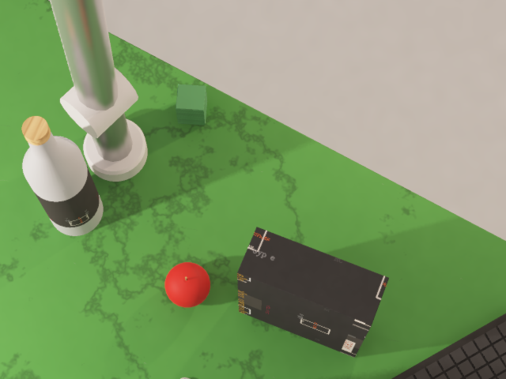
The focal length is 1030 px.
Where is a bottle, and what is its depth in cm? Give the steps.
Location: (60, 179)
Opposite edges: (32, 190), (84, 160)
Apparent size = √((84 − 32)² + (190 − 160)²) = 60 px
Physical size ≈ 7.3 cm
Distance from the camera = focal length × physical size / apparent size = 1030 × 7.3 / 60 = 125.3 cm
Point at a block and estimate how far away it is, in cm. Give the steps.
Location: (191, 104)
Opposite edges: (176, 103), (206, 105)
Apparent size = √((206 − 176)² + (105 − 103)²) = 30 px
Physical size ≈ 4.3 cm
Distance from the camera = focal length × physical size / apparent size = 1030 × 4.3 / 30 = 147.6 cm
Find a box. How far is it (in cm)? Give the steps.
Location: (308, 292)
Opposite edges: (239, 266), (373, 318)
Apparent size = √((373 − 239)² + (318 − 266)²) = 144 px
Physical size ≈ 16.9 cm
Distance from the camera = focal length × physical size / apparent size = 1030 × 16.9 / 144 = 120.9 cm
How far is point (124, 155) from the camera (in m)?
1.449
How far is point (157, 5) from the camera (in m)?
2.638
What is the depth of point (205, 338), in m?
1.405
